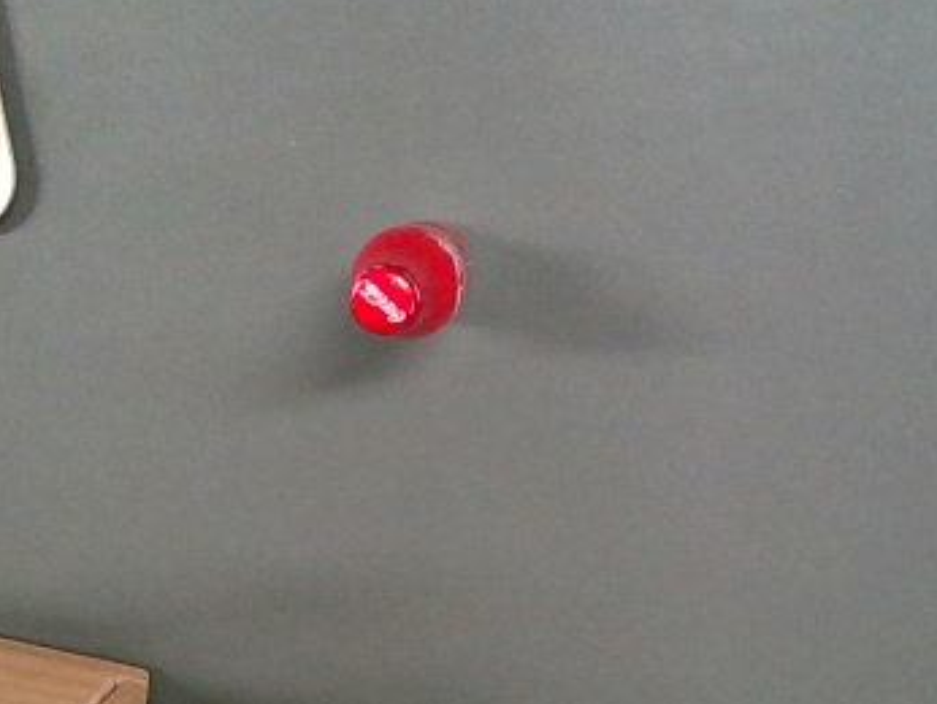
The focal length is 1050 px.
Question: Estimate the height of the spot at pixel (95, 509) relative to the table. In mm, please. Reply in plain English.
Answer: Its height is 0mm.

